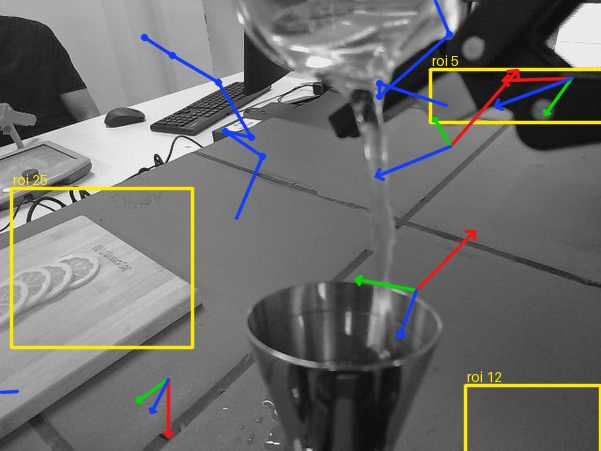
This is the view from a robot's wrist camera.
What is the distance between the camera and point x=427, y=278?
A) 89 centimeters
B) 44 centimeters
B)
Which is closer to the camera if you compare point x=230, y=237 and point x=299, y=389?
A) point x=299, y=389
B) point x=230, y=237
A)
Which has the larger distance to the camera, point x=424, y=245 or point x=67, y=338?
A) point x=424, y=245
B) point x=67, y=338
A)
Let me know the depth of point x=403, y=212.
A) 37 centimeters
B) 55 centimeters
B)
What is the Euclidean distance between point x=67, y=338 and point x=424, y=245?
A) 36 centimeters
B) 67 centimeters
A)
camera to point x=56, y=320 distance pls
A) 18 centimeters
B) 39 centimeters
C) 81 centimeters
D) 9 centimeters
B)
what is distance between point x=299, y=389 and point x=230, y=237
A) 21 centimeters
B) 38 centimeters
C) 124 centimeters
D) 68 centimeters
B)
